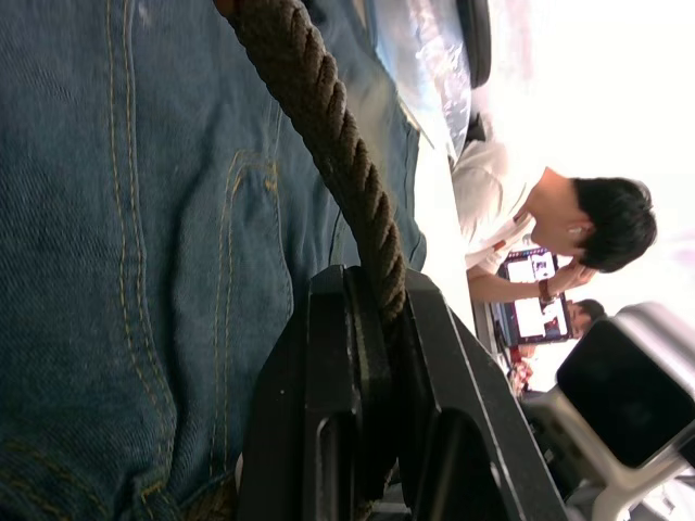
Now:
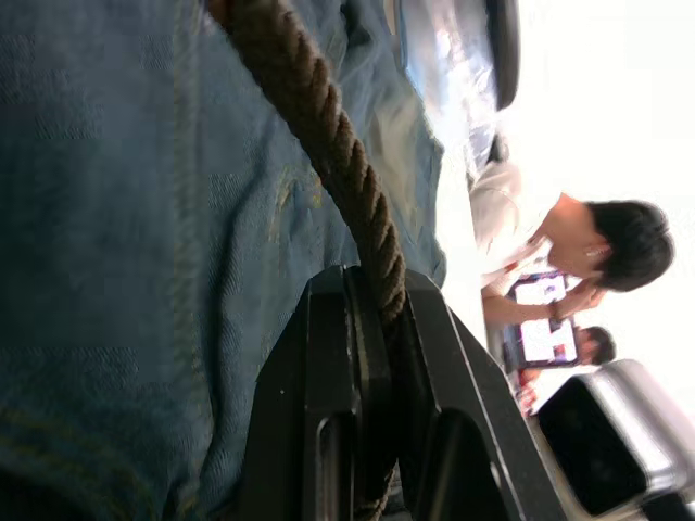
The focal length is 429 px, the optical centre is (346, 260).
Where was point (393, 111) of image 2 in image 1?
[362, 92]
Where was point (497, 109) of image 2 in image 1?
[473, 86]
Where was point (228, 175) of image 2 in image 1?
[174, 169]
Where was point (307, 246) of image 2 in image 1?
[266, 235]
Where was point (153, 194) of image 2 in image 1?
[91, 193]
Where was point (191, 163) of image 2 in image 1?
[132, 159]
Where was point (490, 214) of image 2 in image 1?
[473, 194]
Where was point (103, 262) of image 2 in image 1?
[38, 263]
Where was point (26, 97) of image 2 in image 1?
out of view
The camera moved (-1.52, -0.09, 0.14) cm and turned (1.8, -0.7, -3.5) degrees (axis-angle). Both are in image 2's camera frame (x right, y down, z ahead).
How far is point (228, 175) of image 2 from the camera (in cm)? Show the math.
Match in image 1: (174, 169)
Lens distortion: small
Corrected for the turn = (174, 169) rotated by (-1.8, 0.7, 3.5) degrees = (187, 173)
Parallax in x = 187 - 228 = -41 px
Pixels from centre = 187 - 346 = -159 px
Depth = (focal length × move right - pixels from centre × move ahead) / parallax = (429 × (-1.52) - (-159) × 0.14) / (-41) = (-652.08 - (-22.26)) / (-41) = -629.82 / (-41) = 15.4 cm
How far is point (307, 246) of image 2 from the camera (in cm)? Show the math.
Match in image 1: (266, 235)
Lens distortion: small
Corrected for the turn = (266, 235) rotated by (-1.8, 0.7, 3.5) degrees = (273, 244)
Parallax in x = 273 - 307 = -34 px
Pixels from centre = 273 - 346 = -73 px
Depth = (focal length × move right - pixels from centre × move ahead) / parallax = (429 × (-1.52) - (-73) × 0.14) / (-34) = (-652.08 - (-10.22)) / (-34) = -641.86 / (-34) = 18.9 cm
